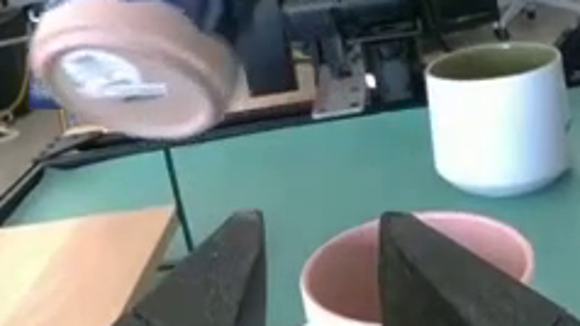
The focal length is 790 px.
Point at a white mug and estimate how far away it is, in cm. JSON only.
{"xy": [495, 83], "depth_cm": 53.7}
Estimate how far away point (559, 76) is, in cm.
55.2
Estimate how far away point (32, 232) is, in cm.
55.7
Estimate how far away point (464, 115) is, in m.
0.556
